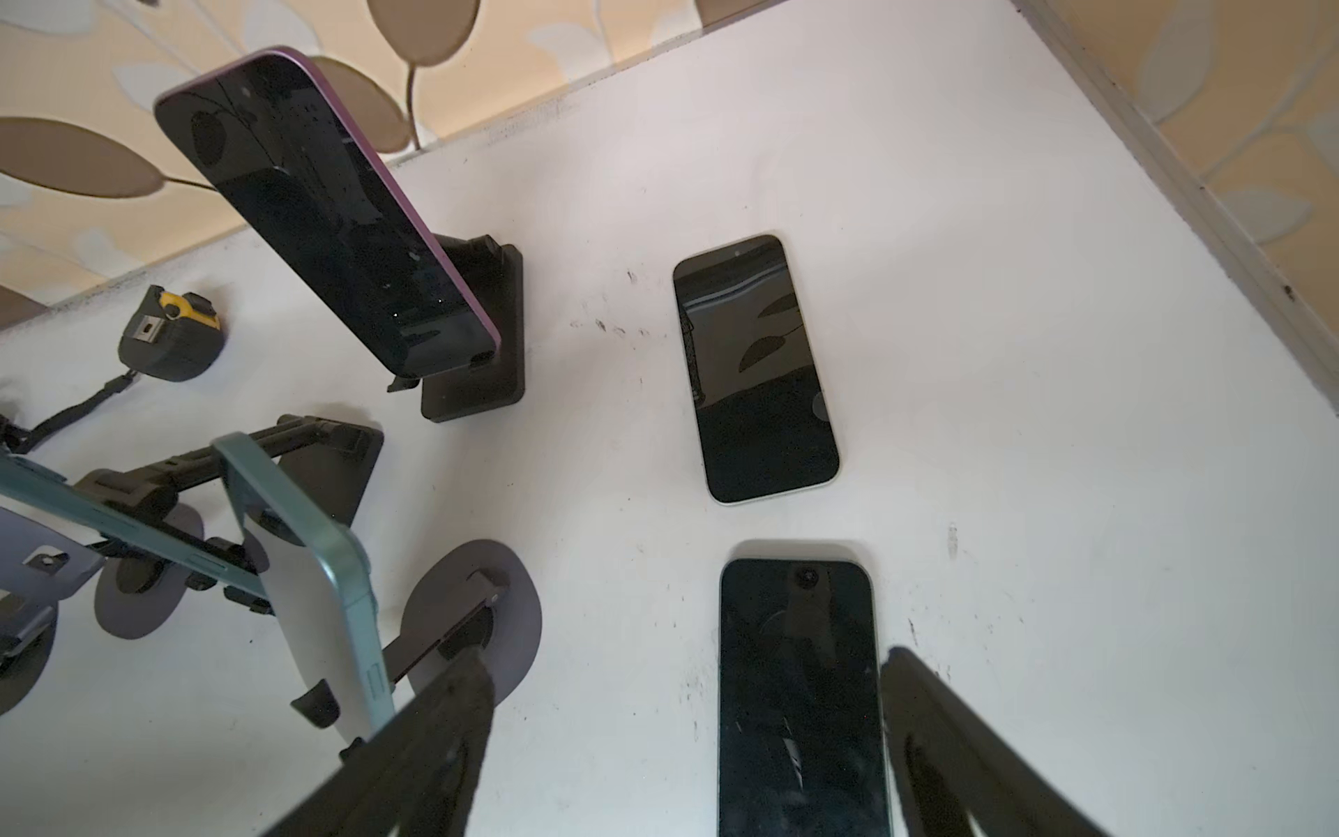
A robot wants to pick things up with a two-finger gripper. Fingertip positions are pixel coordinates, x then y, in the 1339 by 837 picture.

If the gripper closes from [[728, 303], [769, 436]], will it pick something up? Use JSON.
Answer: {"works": false, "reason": "too_narrow"}

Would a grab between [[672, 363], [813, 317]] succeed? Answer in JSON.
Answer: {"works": true}

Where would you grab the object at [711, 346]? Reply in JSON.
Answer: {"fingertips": [[679, 393], [819, 326]]}

